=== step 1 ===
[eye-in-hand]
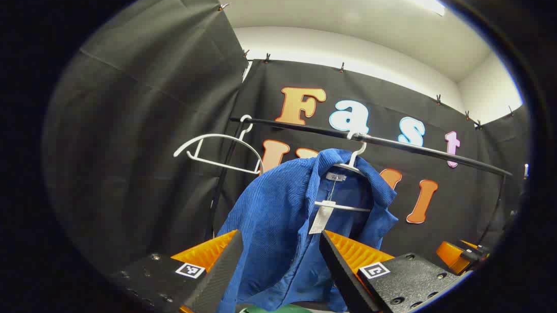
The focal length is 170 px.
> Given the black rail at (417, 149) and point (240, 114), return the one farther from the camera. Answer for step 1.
Point (240, 114).
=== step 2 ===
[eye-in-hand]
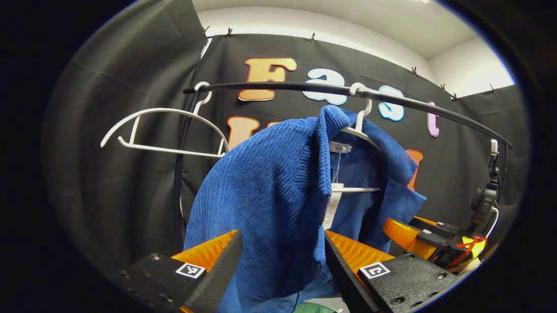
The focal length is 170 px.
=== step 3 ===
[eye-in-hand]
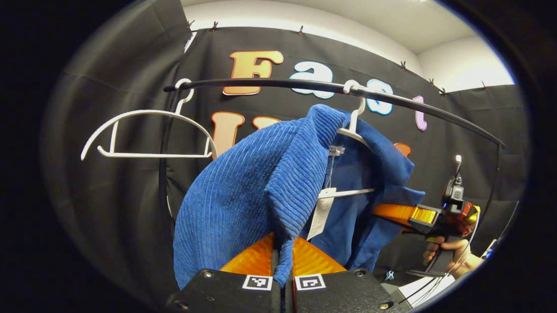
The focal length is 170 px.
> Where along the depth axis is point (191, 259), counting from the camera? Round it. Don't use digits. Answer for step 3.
Eleven centimetres.
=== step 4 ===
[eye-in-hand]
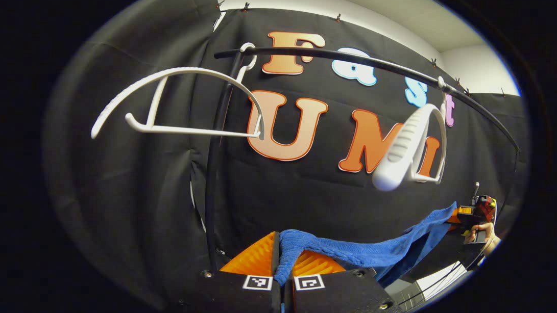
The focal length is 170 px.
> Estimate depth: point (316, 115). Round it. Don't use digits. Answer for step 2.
Seventy-one centimetres.
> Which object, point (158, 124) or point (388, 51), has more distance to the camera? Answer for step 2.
Point (388, 51).
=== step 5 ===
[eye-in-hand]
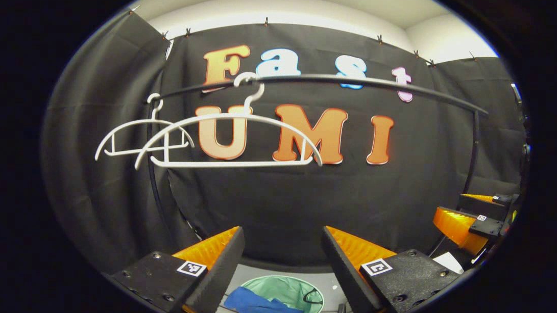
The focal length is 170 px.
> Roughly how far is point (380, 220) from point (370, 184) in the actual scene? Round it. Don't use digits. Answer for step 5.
Twenty-three centimetres.
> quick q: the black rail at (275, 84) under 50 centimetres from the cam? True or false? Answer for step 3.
True.
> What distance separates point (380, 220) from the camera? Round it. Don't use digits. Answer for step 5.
Fifty-eight centimetres.
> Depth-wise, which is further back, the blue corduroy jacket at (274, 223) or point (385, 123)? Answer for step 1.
Point (385, 123).
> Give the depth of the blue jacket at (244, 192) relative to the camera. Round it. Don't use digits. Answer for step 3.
Fourteen centimetres.
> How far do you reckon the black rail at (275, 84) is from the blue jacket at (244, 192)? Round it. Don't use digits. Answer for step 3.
Nineteen centimetres.
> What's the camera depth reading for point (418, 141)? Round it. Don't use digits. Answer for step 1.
Sixty-seven centimetres.
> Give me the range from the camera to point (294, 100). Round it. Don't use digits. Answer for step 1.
Ninety-two centimetres.
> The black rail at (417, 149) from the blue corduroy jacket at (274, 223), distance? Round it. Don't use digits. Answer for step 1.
Thirty-three centimetres.
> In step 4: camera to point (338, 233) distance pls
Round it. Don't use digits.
Sixty-nine centimetres.
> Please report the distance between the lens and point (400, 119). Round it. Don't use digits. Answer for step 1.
Seventy-two centimetres.
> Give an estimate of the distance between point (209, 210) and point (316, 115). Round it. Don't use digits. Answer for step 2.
Sixty-eight centimetres.
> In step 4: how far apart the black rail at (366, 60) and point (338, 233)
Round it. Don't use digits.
Eighty-one centimetres.
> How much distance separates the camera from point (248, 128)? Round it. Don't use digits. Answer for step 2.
Seventy-three centimetres.
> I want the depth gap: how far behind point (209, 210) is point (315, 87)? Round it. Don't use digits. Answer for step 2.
Eleven centimetres.
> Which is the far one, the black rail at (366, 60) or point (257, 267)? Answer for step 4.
The black rail at (366, 60).
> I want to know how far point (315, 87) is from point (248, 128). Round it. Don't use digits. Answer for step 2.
Fifty-two centimetres.
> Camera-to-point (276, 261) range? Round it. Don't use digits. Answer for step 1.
Twenty-seven centimetres.
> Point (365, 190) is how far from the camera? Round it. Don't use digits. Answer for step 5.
Fifty-five centimetres.
